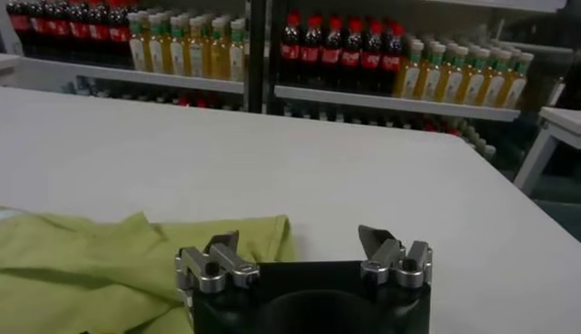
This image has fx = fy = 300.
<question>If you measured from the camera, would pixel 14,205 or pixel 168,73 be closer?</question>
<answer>pixel 14,205</answer>
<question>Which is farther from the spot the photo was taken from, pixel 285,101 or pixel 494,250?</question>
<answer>pixel 285,101</answer>
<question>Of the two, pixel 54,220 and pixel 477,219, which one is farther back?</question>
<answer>pixel 477,219</answer>
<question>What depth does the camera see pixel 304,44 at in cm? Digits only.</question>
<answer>104.1</answer>
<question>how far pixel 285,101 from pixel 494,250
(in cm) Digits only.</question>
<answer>108.1</answer>
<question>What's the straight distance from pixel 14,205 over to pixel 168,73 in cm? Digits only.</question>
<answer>89.7</answer>
